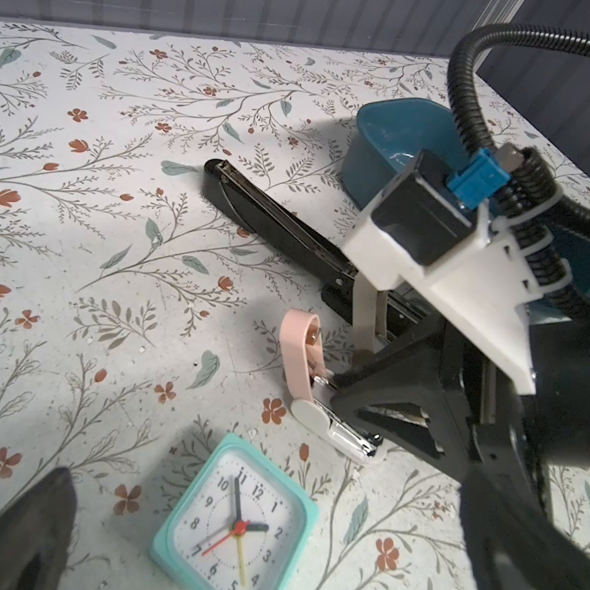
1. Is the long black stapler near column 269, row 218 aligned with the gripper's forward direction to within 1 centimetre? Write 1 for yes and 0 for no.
0
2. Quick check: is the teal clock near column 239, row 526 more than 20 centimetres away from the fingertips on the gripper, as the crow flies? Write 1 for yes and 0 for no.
0
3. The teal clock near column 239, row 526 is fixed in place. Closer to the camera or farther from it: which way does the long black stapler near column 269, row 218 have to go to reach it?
closer
